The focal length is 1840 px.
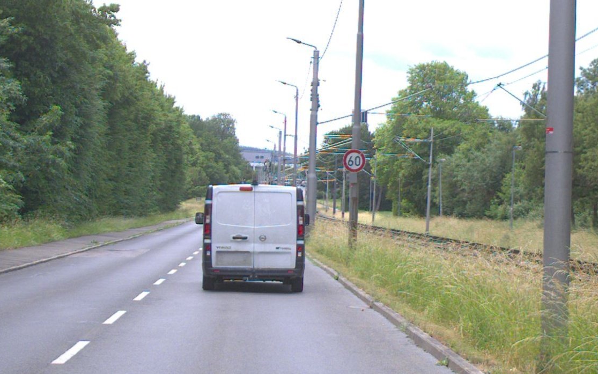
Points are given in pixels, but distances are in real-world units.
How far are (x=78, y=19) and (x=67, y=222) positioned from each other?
13.2 m

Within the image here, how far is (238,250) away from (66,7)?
43451 mm

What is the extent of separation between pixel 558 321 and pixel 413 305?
1139cm

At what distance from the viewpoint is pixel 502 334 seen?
62.7ft

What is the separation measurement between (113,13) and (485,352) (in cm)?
6310

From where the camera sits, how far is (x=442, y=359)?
59.6 feet

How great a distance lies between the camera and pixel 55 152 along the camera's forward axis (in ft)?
217

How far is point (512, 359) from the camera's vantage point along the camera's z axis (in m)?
18.0

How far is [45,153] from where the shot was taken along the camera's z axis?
66.7 meters

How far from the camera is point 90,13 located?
7855 centimetres

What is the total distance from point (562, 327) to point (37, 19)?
198 ft

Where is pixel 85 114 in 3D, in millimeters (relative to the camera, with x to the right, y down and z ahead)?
(-9061, -3072, 77853)

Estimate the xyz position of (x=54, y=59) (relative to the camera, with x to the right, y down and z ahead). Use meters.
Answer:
(-9.92, -5.16, 74.81)

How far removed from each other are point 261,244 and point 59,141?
35.2 meters

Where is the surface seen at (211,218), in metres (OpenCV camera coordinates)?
(-1.72, 0.62, 35.98)

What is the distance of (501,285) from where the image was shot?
19.7 meters

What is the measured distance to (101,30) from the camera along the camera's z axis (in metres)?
78.0

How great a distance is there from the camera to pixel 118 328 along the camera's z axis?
21.6 meters
